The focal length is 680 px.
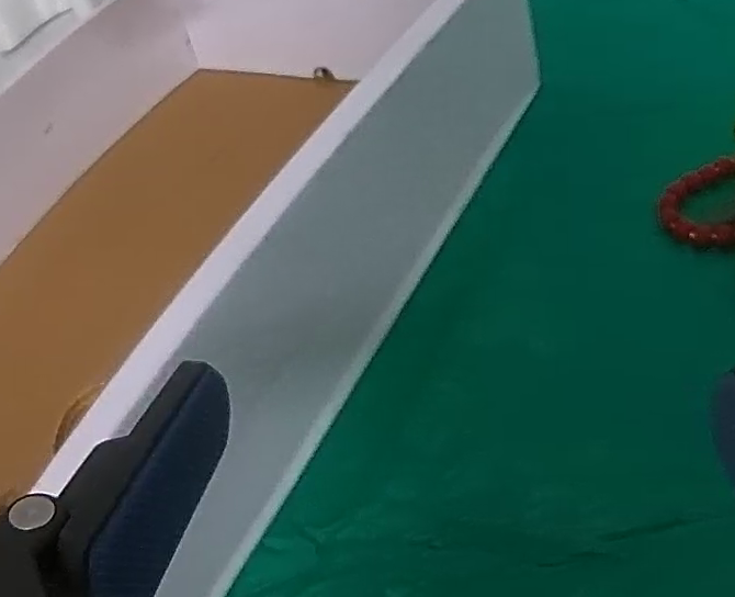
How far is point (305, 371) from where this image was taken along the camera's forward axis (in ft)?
0.864

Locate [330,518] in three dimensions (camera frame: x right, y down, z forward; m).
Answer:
(-0.016, 0.086, 0.256)

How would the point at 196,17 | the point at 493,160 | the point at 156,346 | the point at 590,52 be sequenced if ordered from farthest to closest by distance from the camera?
the point at 196,17 → the point at 590,52 → the point at 493,160 → the point at 156,346

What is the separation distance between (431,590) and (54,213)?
1.245ft

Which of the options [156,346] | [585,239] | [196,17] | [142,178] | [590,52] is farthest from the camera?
[196,17]

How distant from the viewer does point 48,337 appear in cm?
37.3

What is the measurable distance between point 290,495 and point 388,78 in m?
0.173

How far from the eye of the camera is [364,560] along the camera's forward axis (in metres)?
0.240

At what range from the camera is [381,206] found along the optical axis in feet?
0.911

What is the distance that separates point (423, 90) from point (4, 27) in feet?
2.613

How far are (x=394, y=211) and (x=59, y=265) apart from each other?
25.3 centimetres

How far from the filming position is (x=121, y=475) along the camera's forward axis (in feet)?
0.282

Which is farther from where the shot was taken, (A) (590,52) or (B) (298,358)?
(A) (590,52)

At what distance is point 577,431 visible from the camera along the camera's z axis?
0.247m

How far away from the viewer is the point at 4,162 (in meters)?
0.420

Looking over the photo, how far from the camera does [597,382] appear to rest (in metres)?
0.257

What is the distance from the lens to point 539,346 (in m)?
0.278

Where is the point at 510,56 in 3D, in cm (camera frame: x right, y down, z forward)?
(7.7, -13.2, 34.9)

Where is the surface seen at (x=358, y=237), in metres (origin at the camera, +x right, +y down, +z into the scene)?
(-0.004, -0.024, 0.270)

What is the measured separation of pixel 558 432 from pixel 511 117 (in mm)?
195

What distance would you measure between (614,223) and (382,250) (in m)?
0.114

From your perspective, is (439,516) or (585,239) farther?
(585,239)

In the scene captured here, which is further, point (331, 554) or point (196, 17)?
point (196, 17)
